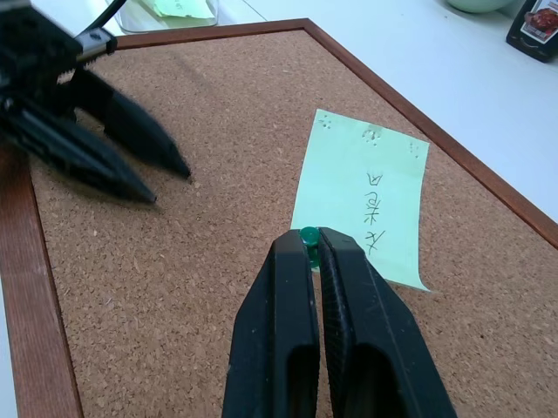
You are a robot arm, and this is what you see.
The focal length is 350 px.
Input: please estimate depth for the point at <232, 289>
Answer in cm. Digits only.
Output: 16.2
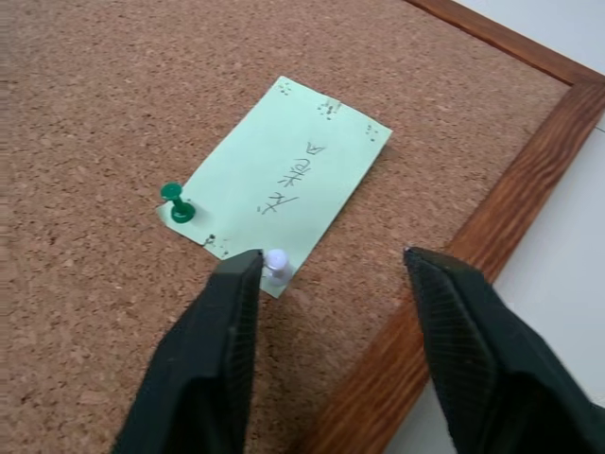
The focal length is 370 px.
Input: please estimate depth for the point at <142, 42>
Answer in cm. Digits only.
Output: 17.0
